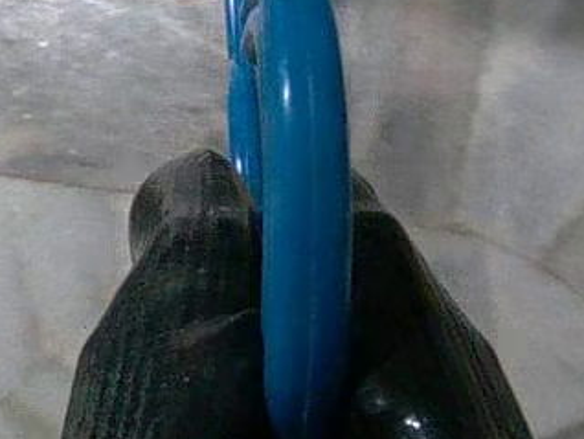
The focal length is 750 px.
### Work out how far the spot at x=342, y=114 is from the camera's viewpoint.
63 millimetres

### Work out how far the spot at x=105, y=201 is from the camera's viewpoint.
643 millimetres

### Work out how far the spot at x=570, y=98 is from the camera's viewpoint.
680 millimetres

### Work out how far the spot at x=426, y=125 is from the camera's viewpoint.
669 millimetres

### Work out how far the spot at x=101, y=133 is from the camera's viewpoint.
653 millimetres

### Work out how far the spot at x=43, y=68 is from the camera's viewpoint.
663 millimetres

